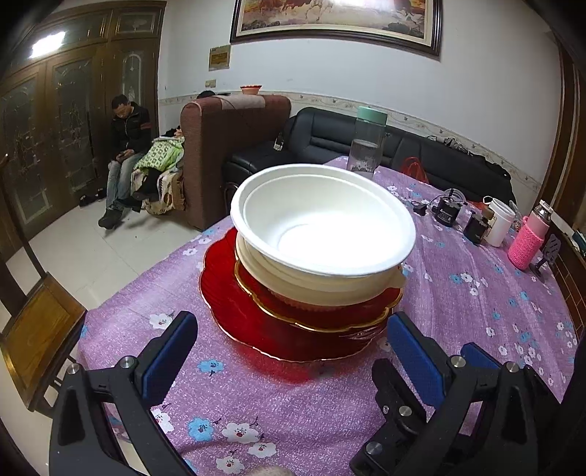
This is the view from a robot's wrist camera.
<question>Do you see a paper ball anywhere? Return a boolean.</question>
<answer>False</answer>
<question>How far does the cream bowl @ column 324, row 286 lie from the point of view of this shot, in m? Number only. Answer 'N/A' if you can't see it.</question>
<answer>0.139</answer>
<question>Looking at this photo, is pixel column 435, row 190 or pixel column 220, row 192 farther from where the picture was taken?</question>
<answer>pixel column 220, row 192</answer>
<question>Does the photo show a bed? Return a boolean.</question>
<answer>False</answer>
